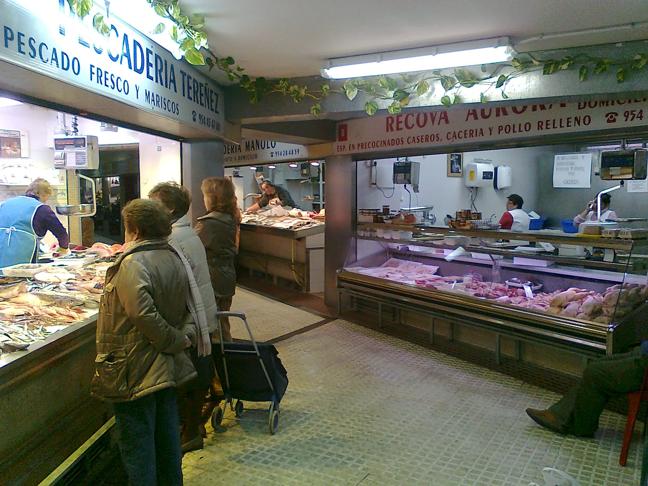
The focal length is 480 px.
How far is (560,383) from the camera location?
446cm

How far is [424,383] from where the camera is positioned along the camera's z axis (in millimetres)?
4512

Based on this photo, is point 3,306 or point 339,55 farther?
point 339,55

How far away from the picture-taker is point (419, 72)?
15.4 feet

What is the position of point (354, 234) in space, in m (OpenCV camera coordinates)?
(0.47, -0.13, 7.39)

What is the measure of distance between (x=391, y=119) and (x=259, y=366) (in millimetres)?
4269

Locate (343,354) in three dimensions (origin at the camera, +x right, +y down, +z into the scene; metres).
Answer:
(0.21, 1.22, 5.33)

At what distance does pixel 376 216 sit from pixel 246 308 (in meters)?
2.43

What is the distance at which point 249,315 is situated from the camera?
7059mm

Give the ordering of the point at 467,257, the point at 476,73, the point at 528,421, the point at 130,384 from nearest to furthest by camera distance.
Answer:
1. the point at 130,384
2. the point at 528,421
3. the point at 476,73
4. the point at 467,257

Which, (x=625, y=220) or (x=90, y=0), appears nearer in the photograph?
(x=90, y=0)

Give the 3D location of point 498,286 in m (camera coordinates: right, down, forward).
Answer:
(1.94, 0.48, 5.41)

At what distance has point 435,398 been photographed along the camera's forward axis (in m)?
4.19

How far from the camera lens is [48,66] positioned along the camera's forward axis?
102 inches

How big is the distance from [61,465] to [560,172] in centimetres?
542

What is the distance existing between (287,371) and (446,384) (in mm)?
1527

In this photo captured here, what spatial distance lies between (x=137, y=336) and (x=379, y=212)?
5.21m

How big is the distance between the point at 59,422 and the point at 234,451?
45.0 inches

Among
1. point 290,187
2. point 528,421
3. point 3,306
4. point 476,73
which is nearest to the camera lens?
point 3,306

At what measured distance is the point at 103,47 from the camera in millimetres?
3066

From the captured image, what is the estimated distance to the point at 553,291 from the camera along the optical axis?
5.11 m

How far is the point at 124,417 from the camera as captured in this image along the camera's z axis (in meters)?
2.44

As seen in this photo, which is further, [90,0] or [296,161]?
[296,161]
